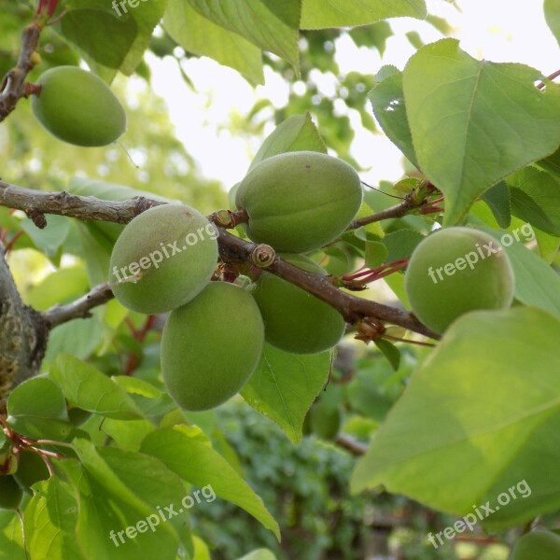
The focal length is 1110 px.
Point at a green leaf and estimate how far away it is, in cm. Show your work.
Pixel: (206, 469)
Opposite edges: (153, 432), (279, 527)
Size in pixels = sqrt((279 - 153)^2 + (527 - 432)^2) = 158 px
Real size ≈ 5.4 cm
Distance = focal length * real size / size in pixels = 1110 * 5.4 / 158 = 37.9 cm
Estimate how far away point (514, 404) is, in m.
0.263
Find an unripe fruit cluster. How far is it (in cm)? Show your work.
Pixel: (229, 309)
Opposite edges: (161, 367), (346, 163)
Size in pixels = sqrt((346 - 161)^2 + (367 - 163)^2) = 275 px
Real size ≈ 8.4 cm
Distance = focal length * real size / size in pixels = 1110 * 8.4 / 275 = 33.9 cm
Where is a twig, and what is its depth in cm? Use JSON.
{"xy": [138, 205], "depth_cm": 35.3}
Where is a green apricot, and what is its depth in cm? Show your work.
Pixel: (299, 200)
Opposite edges: (240, 209), (361, 189)
Size in pixels = sqrt((361 - 240)^2 + (209 - 189)^2) = 123 px
Real size ≈ 3.8 cm
Distance = focal length * real size / size in pixels = 1110 * 3.8 / 123 = 34.3 cm
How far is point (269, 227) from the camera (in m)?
0.346
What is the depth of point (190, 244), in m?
0.330
